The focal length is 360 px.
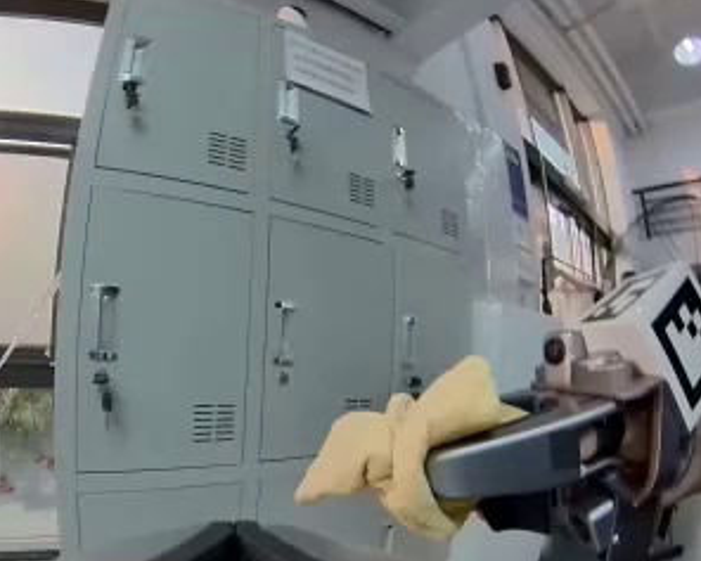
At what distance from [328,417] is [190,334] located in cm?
29.2

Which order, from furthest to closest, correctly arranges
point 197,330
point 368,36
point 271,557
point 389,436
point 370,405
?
point 368,36
point 370,405
point 197,330
point 389,436
point 271,557

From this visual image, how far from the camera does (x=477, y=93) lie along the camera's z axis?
6.607 feet

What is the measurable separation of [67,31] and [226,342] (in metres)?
1.605

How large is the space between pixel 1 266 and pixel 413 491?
4.545 ft

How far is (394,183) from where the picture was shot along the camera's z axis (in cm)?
82.9

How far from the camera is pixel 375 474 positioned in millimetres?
188

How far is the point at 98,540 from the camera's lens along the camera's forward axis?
0.328 m

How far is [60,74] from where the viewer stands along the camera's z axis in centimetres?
103.4

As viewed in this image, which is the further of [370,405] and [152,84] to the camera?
[370,405]

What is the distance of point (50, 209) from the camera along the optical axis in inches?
38.50

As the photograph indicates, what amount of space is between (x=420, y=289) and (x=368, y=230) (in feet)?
0.597

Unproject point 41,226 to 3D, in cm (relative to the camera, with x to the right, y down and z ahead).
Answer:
(-104.2, -24.6, 94.9)

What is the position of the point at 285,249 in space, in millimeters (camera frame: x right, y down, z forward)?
(-109, -55, 616)

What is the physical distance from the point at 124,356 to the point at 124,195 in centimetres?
24.3

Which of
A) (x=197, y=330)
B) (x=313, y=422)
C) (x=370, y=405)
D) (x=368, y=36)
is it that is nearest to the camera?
(x=197, y=330)

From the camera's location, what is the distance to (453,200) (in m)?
0.971

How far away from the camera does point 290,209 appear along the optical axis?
638 millimetres

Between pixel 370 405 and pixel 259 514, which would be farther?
pixel 370 405

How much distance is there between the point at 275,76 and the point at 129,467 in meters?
0.752

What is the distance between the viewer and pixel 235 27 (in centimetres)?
64.8

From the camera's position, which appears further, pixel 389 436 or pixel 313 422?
pixel 313 422

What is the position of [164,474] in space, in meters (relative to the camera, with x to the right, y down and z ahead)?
(-0.255, 0.281, 0.415)
